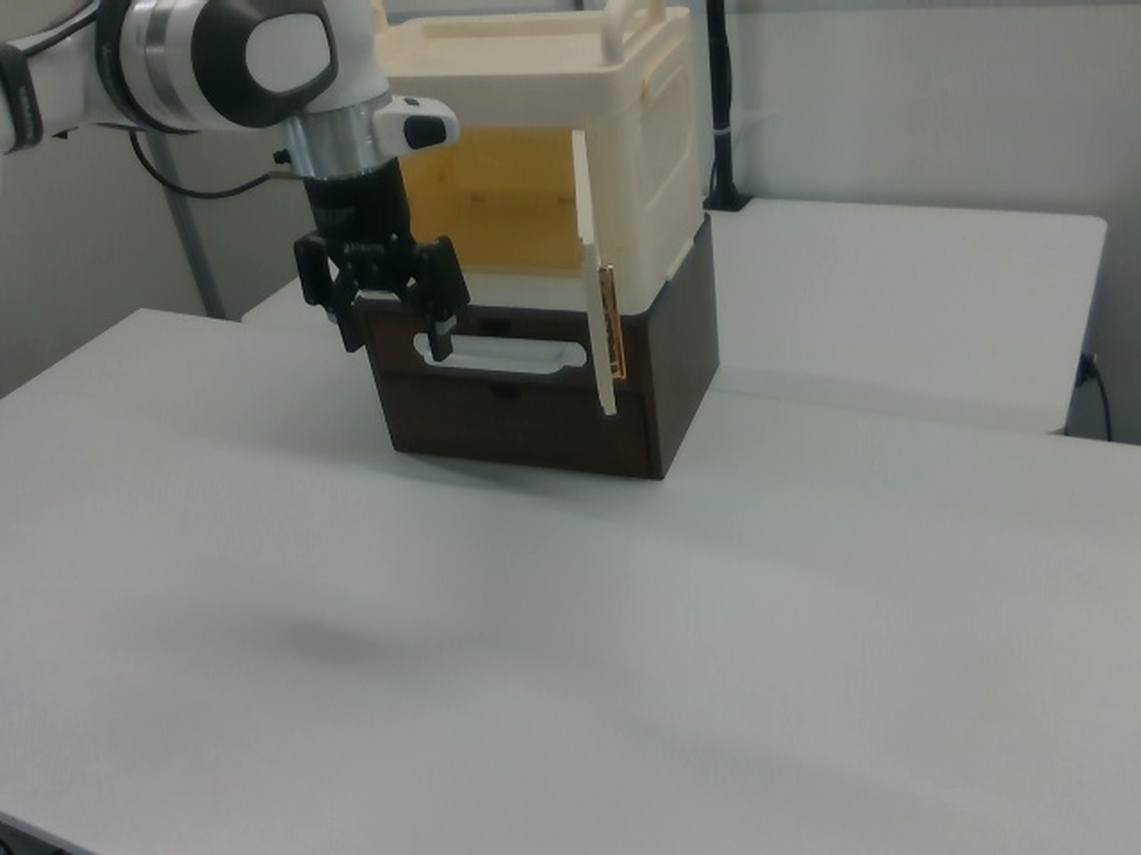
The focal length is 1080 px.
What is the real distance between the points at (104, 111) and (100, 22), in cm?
5.8
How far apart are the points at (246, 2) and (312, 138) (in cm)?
11.9
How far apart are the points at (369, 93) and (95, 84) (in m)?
0.185
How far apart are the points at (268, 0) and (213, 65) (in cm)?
5.8
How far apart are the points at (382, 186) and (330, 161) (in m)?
0.045
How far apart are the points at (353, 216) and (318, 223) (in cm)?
3.8
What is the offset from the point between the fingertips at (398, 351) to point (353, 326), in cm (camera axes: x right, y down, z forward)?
-4.0, -2.2, 1.1
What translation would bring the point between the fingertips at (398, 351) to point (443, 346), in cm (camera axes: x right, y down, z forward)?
4.2, -0.2, -3.5
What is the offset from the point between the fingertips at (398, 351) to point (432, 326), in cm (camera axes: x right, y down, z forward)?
3.5, -1.7, -4.6
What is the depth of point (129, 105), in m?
0.738
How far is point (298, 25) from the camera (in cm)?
70.9
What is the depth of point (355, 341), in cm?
94.3
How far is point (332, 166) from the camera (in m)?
0.800
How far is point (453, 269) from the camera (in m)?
0.862
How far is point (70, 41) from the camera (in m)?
0.720
